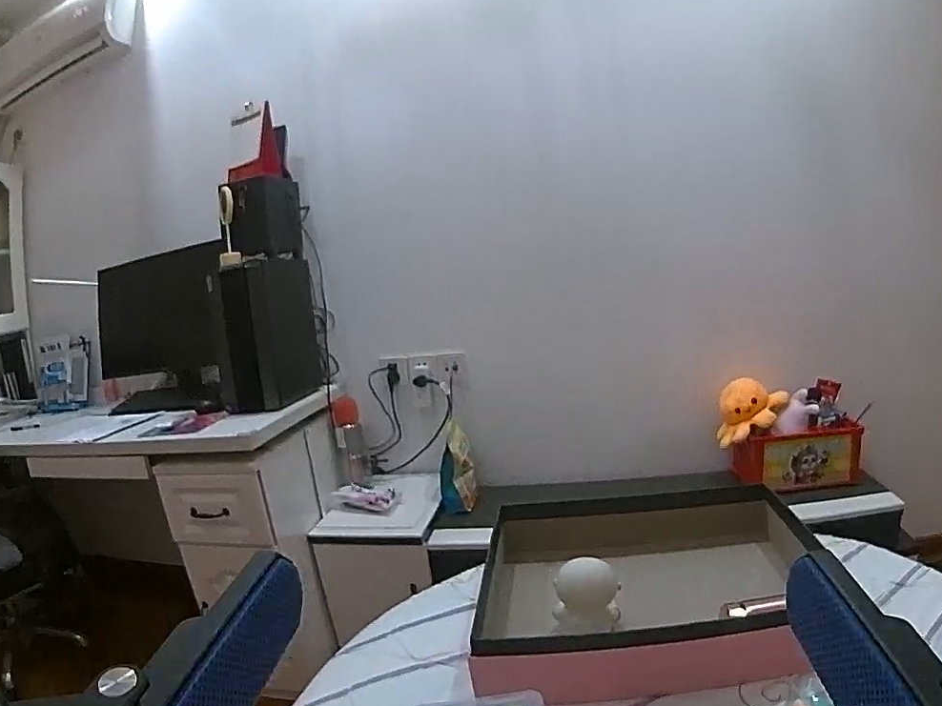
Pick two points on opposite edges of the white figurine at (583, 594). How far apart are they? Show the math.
True size ≈ 4.6 cm
Endpoints: (556, 595), (618, 593)
Size in pixels = √((618 − 556)² + (595 − 593)²) = 62 px
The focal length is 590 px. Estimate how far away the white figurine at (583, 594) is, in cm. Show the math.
Depth = focal length × true size ÷ size in pixels = 590 × 4.6 ÷ 62 = 43.8 cm
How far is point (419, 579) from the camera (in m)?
1.30
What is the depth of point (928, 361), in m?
1.51
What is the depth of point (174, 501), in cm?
112.3
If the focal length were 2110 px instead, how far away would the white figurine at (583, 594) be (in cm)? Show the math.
Depth = focal length × true size ÷ size in pixels = 2110 × 4.6 ÷ 62 = 156.5 cm
